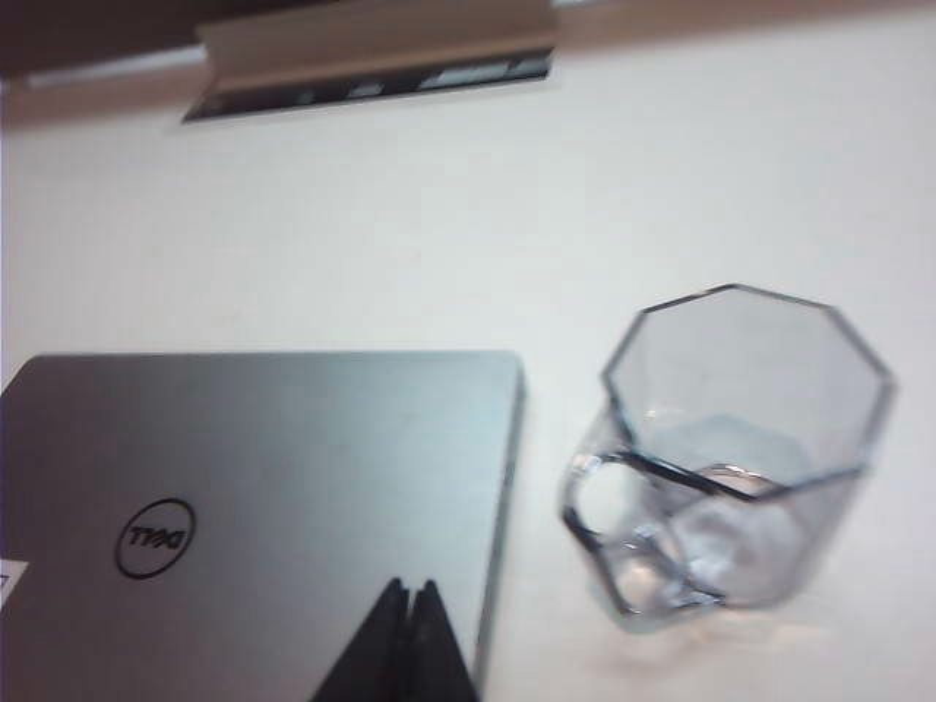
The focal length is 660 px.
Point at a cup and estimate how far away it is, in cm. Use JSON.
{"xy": [736, 432], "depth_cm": 30.3}
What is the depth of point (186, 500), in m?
0.324
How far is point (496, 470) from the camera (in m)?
0.297
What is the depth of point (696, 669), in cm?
24.6
